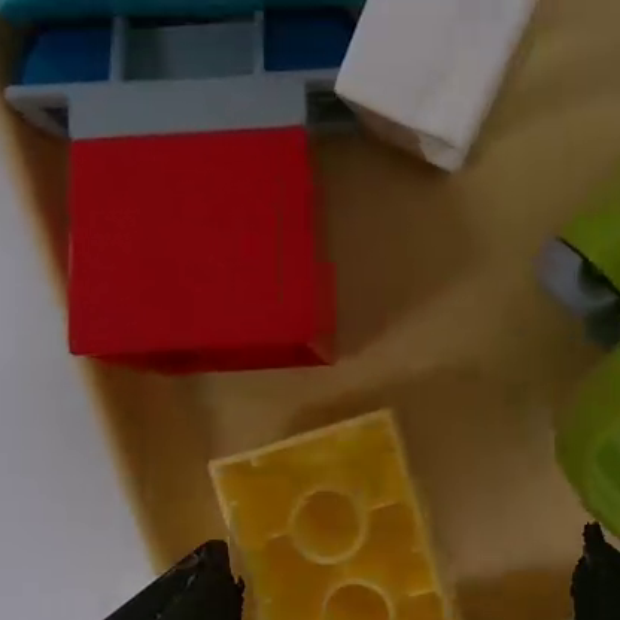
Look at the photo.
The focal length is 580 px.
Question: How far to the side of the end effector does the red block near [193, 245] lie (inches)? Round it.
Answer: left by 1

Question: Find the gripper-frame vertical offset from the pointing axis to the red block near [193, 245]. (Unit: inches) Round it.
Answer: up by 2

